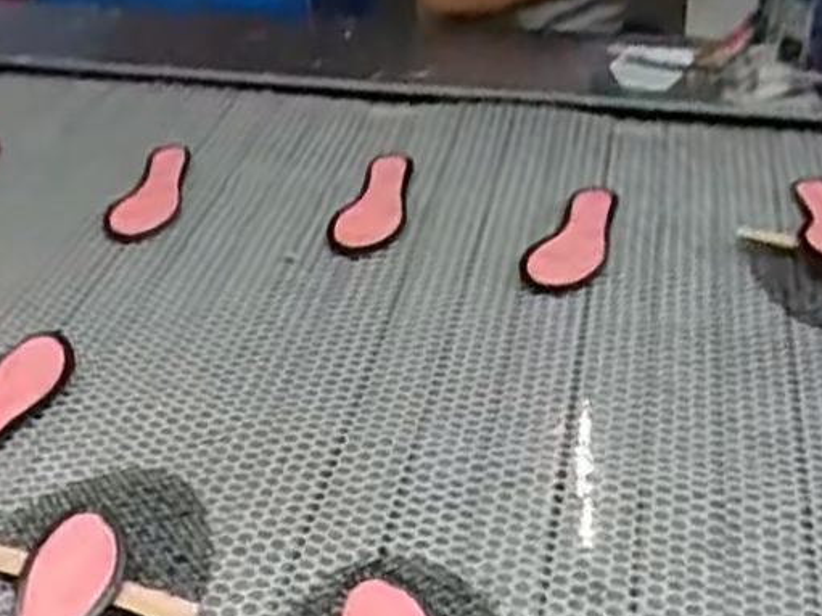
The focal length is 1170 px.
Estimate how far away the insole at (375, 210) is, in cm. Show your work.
Opposite edges: (408, 156), (341, 253)
True size ≈ 14.5 cm
Apparent size = √((408 - 341)² + (253 - 156)²) = 118 px
Depth = focal length × true size / apparent size = 1170 × 14.5 / 118 = 143.8 cm
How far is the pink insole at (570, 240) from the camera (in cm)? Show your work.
Opposite edges: (612, 192), (534, 288)
True size ≈ 14.3 cm
Apparent size = √((612 - 534)² + (288 - 192)²) = 124 px
Depth = focal length × true size / apparent size = 1170 × 14.3 / 124 = 134.9 cm
